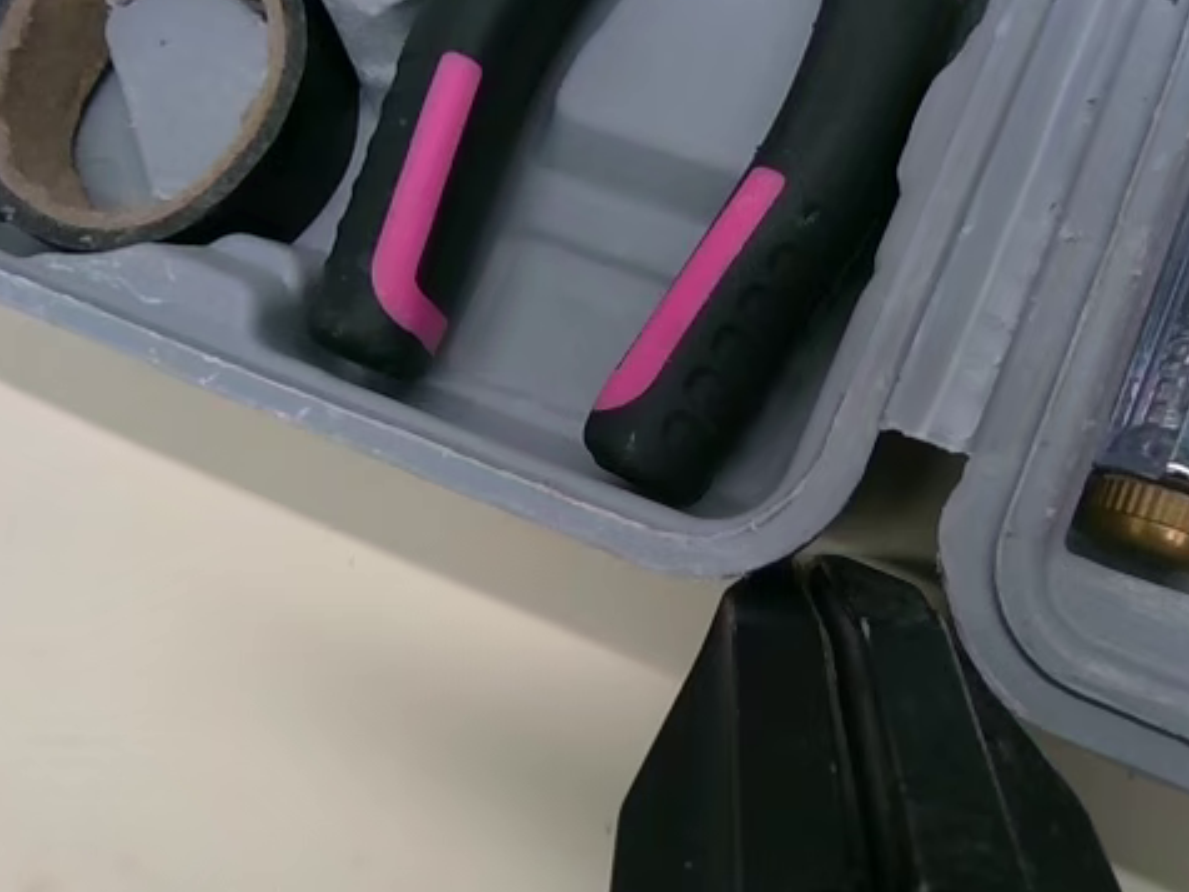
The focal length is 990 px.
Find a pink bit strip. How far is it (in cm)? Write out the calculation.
Location: (448, 113)
Edges: (406, 327), (442, 57)
Apparent size = sqrt((442 - 406)^2 + (327 - 57)^2) = 272 px
Real size ≈ 2.9 cm
Distance = focal length * real size / apparent size = 990 * 2.9 / 272 = 10.6 cm
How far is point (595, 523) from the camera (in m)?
0.088
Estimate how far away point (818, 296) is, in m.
0.098
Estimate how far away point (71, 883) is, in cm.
11.4
